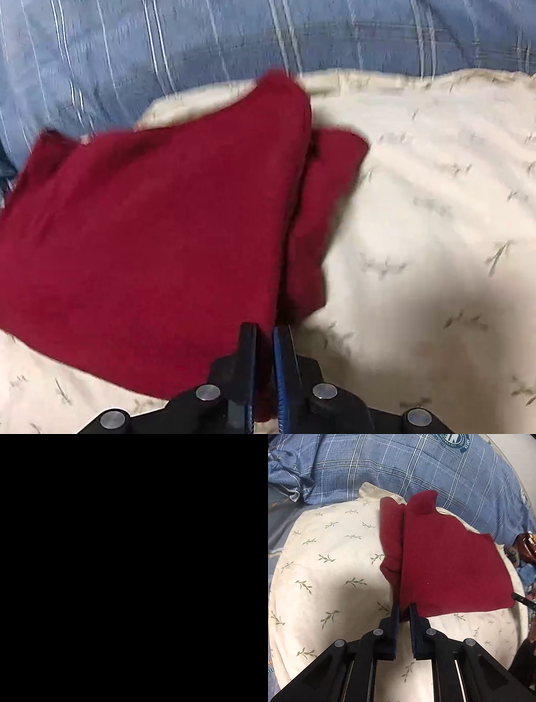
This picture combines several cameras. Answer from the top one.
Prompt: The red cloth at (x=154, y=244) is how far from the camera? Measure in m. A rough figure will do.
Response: About 0.18 m

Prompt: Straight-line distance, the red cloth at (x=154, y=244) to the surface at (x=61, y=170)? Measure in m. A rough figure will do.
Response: About 0.19 m

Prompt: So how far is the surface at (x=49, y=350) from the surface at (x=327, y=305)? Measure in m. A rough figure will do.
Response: About 0.19 m

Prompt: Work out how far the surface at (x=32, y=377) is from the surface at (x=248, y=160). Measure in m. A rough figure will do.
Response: About 0.24 m

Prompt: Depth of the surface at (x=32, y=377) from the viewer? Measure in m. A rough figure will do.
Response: About 0.17 m

